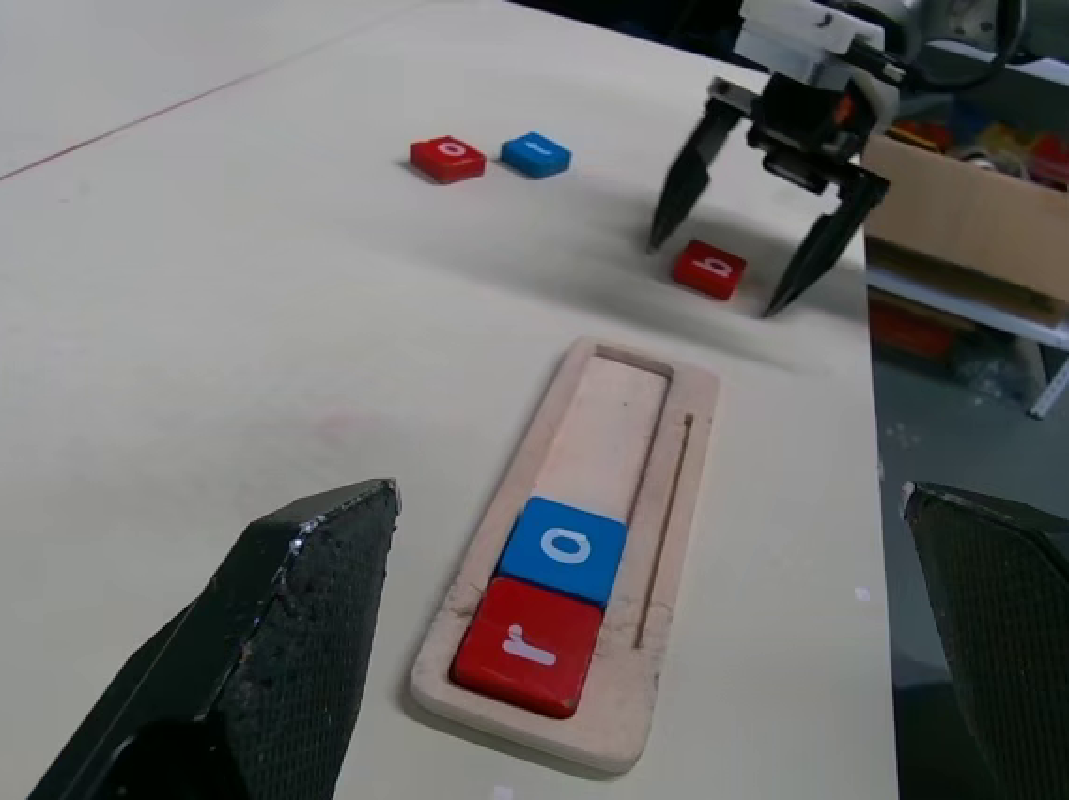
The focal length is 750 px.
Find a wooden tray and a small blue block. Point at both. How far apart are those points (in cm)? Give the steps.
Wooden tray: pixel (615, 440), depth ≈ 27.0 cm
Small blue block: pixel (566, 549), depth ≈ 21.7 cm
Difference across the image ≈ 3.6 cm
Depth difference = 27.0 − 21.7 = 5.3 cm
Distance = √(difference across the image² + depth difference²) = √(3.6² + 5.3²) = 6.4 cm
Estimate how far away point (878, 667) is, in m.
0.219
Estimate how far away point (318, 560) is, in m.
0.076
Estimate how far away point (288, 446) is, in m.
0.240
